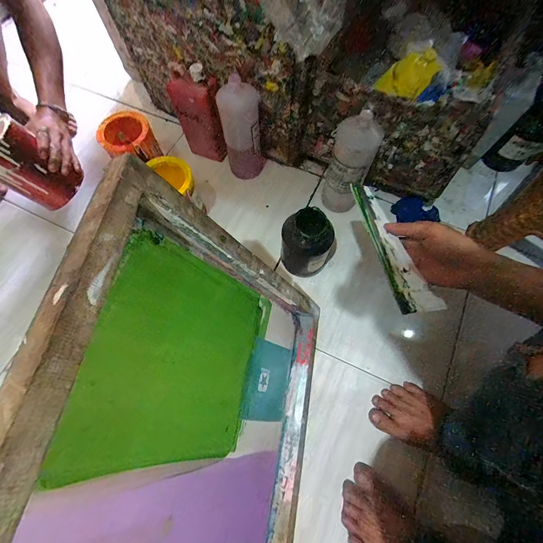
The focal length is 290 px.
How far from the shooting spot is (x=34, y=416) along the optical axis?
178 millimetres

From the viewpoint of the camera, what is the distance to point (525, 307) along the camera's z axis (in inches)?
14.46

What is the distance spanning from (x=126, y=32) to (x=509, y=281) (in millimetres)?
830

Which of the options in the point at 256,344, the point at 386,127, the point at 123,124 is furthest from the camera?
the point at 123,124

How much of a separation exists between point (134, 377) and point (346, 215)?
55.2 cm

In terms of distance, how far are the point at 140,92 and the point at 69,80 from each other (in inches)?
9.11

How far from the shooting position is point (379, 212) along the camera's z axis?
429 millimetres

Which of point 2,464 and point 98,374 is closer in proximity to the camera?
point 2,464

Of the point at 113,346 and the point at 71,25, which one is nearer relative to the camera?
the point at 113,346

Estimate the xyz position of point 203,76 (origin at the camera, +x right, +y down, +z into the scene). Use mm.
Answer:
(-131, -373, 551)

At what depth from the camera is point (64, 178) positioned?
0.542 meters

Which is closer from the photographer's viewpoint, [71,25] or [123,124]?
[123,124]

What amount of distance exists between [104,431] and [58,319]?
119mm

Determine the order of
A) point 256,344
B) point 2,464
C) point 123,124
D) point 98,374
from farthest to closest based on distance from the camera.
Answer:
point 123,124 > point 256,344 > point 98,374 > point 2,464

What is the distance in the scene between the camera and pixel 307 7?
1.058 feet

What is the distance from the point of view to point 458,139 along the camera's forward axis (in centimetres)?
50.6

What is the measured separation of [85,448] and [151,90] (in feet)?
2.641

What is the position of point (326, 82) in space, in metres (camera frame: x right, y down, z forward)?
(0.098, -0.336, 0.513)

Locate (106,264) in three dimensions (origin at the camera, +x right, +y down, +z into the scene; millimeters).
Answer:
(-125, -6, 218)

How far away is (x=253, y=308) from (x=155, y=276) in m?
0.186

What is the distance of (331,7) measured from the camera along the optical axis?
35.4 centimetres

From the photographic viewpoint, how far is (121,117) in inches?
24.13

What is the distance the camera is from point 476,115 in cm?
45.7
